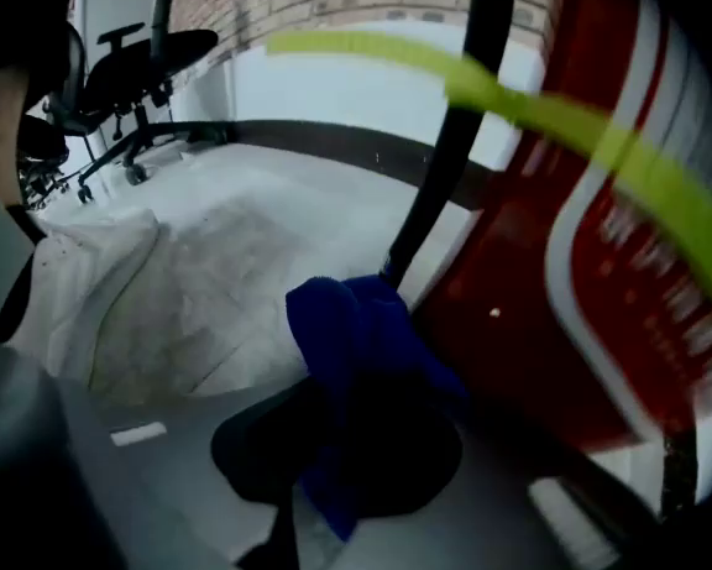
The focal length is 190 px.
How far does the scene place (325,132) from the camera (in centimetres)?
37.2

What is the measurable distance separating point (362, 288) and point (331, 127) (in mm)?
446

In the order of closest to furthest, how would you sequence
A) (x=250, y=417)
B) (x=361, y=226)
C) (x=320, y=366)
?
(x=250, y=417) → (x=320, y=366) → (x=361, y=226)

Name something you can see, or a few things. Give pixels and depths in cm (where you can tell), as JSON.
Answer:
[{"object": "hose", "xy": [445, 144]}, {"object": "blue cloth", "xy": [365, 341], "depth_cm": 9.7}]

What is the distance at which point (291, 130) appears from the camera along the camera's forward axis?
0.405 meters

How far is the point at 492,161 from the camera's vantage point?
26.2cm

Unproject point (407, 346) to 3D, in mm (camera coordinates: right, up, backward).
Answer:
(29, -34, -101)

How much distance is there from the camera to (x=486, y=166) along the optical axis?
27.1cm

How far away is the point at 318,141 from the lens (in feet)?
1.291

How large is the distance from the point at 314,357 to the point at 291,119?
0.578m

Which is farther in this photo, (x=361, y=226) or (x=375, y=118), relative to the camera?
(x=375, y=118)

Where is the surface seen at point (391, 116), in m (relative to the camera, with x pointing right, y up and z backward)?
(0.074, 0.329, -0.293)

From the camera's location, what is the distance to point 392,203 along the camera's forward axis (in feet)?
0.966

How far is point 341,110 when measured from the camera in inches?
12.69

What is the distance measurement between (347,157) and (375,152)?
70 mm

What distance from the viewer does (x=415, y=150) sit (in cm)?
31.3

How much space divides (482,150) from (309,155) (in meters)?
0.401

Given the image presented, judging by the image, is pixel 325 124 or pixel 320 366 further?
pixel 325 124
